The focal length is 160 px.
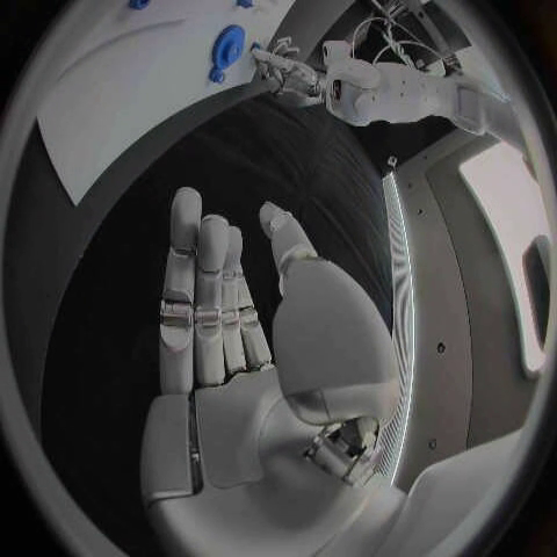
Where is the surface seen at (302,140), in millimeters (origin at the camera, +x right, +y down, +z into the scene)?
(219, -839, 1011)

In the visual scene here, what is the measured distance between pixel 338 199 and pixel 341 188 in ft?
0.52

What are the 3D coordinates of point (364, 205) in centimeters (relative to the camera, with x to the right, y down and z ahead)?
(95.0, -59.6, 139.6)

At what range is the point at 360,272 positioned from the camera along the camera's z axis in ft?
3.57

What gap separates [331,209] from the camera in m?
1.02

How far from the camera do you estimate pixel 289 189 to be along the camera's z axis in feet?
2.73

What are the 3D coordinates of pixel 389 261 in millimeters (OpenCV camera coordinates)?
(1339, -146, 1511)

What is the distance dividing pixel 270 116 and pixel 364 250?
44.27 inches

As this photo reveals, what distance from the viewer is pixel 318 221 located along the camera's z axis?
0.92m

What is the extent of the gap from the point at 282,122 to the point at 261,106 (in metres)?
0.18

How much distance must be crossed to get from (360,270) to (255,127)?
3.562 feet

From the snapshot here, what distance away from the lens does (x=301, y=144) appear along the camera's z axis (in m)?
0.99

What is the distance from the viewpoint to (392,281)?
54.84 inches

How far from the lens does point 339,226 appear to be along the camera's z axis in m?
1.04

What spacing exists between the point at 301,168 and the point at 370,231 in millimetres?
917

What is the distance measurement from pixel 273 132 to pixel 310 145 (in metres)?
0.37

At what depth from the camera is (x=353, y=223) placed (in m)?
1.17

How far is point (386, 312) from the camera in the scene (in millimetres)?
1239
